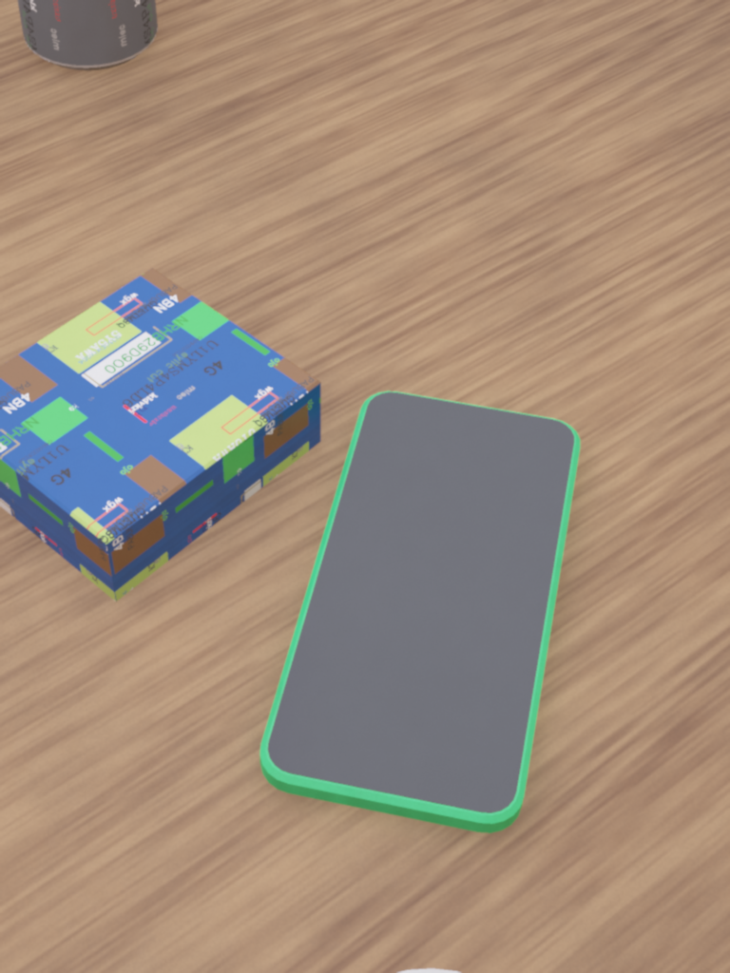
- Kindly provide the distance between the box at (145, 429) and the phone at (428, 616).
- My estimate is 9.6 centimetres.
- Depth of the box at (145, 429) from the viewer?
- Its depth is about 42.4 centimetres.
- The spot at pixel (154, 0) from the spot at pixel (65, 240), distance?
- Around 12.6 centimetres.
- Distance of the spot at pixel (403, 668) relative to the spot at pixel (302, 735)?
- About 3.4 centimetres apart.
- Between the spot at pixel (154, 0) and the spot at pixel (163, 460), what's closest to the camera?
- The spot at pixel (163, 460), it seems.
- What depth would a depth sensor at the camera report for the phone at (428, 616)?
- Depth: 40.8 centimetres.
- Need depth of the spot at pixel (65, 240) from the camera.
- The spot at pixel (65, 240) sits about 51.8 centimetres away.
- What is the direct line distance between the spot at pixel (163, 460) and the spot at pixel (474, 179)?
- About 19.3 centimetres, straight-line.
